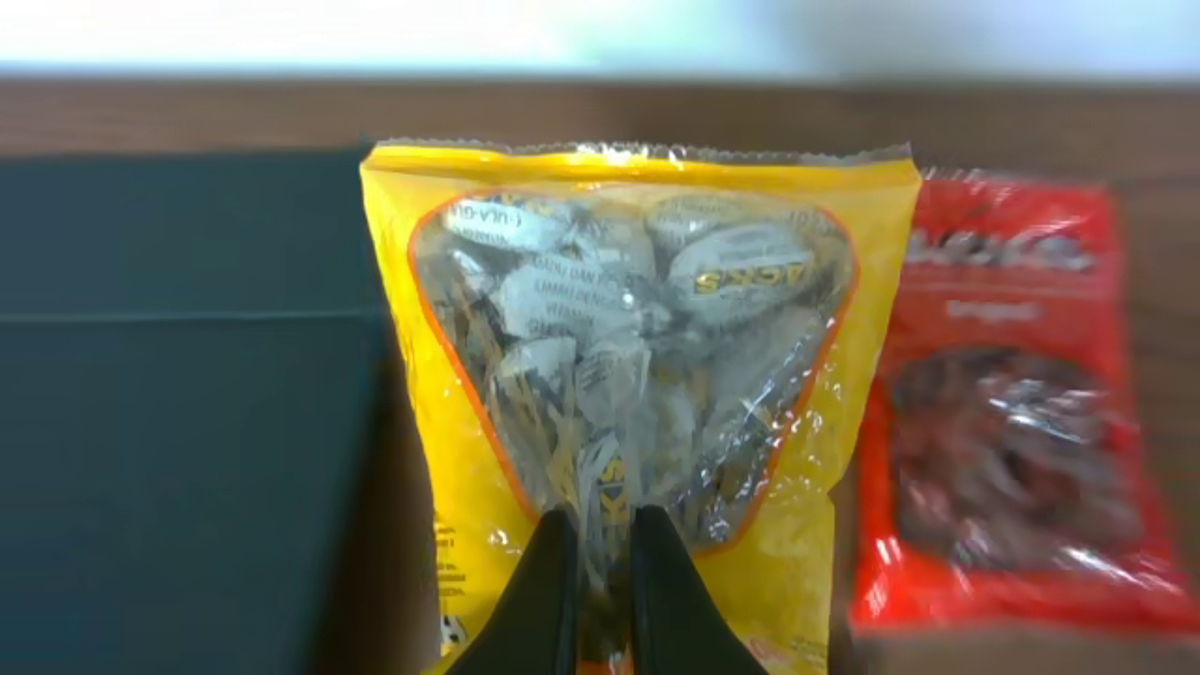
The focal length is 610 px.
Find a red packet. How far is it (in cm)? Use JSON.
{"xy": [1015, 524], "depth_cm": 20.1}
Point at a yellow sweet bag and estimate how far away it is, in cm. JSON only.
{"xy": [644, 289], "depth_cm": 10.2}
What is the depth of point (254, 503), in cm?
21.7
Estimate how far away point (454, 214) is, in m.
0.10
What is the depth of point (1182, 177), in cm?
25.7
